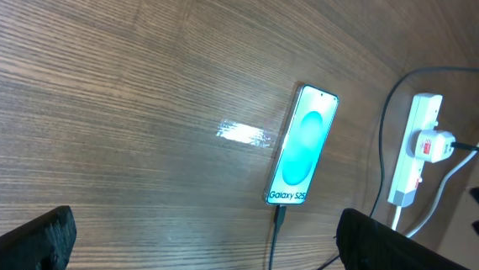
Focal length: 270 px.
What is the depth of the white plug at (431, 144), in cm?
40.5
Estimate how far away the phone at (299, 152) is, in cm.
31.7
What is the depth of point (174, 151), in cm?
24.7
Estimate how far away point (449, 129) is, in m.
0.57
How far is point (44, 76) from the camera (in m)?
0.18
